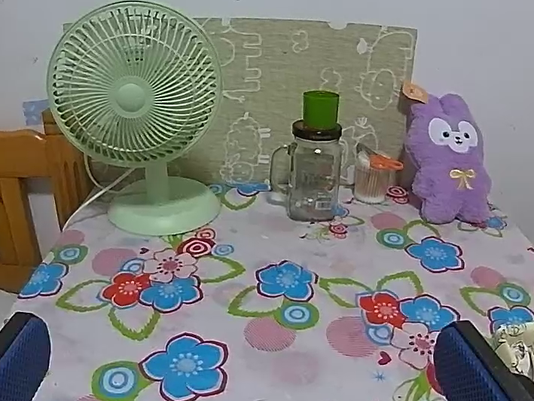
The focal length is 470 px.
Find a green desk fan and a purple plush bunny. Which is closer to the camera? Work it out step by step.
Green desk fan: pixel (131, 78), depth: about 51.9 cm
Purple plush bunny: pixel (445, 145), depth: about 68.2 cm
Comparison: 51.9 < 68.2
Closer to the camera: green desk fan
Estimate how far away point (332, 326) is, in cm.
47.4
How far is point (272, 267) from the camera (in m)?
0.580
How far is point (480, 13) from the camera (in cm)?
69.5
